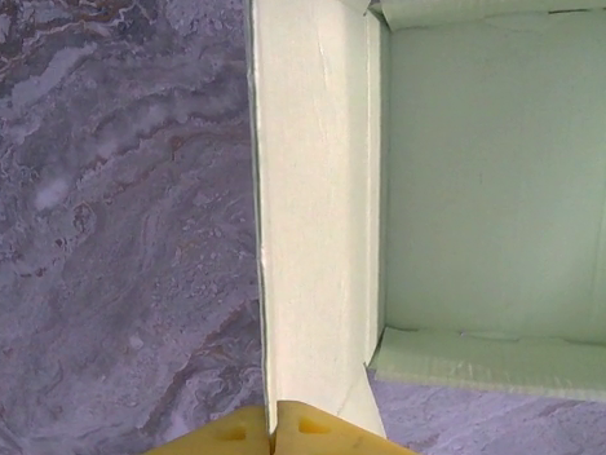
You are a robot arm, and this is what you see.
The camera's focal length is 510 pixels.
Query: How far does the camera sit from pixel [396, 87]?
Options: 9 inches | 5 inches
Result: 9 inches
Query: Which one is more in the foreground, pixel [123, 345] or pixel [341, 181]?
Options: pixel [341, 181] | pixel [123, 345]
Result: pixel [341, 181]
Query: How far off is pixel [534, 304] from whoever took this picture?
Options: 7 inches | 9 inches | 5 inches | 3 inches
Result: 9 inches
Query: Pixel [128, 248] and pixel [567, 322]: which is further from the camera?
Options: pixel [567, 322] | pixel [128, 248]
Result: pixel [128, 248]
